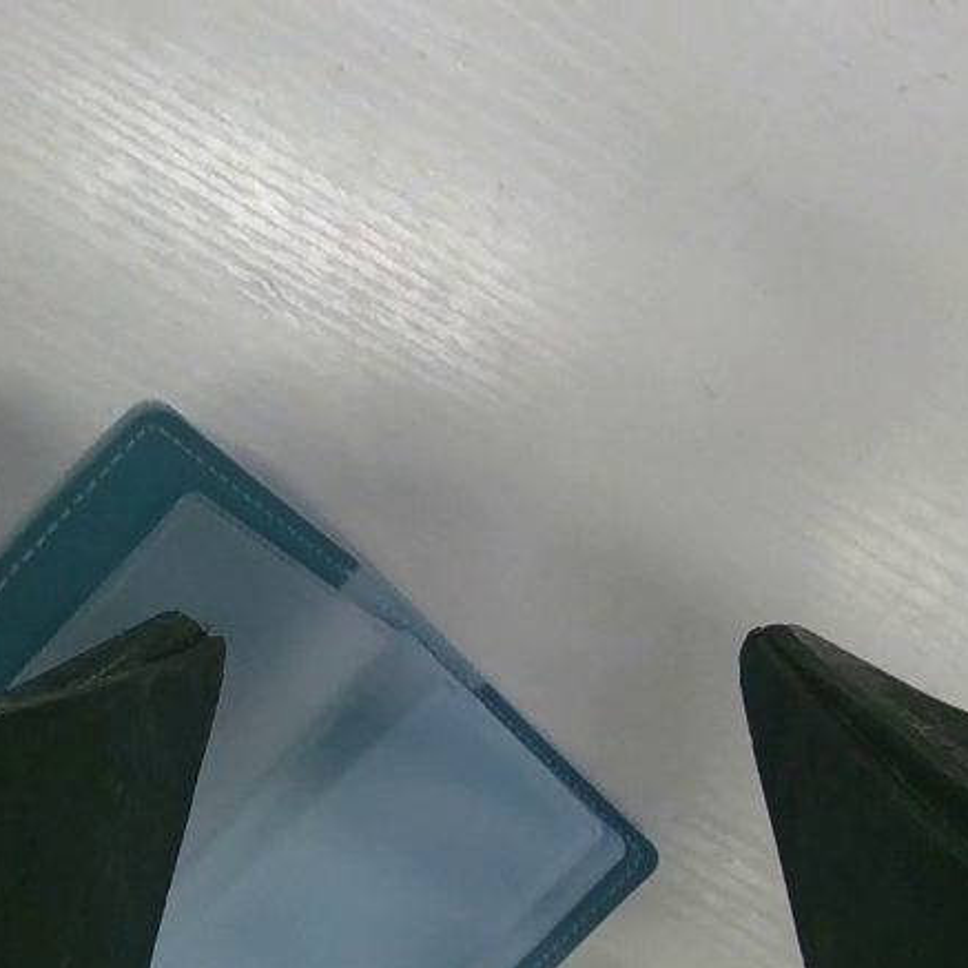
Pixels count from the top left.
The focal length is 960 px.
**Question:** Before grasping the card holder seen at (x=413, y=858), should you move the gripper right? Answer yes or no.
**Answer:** no

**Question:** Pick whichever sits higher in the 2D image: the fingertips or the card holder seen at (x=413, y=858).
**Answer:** the fingertips

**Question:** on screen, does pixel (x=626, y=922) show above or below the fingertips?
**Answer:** below

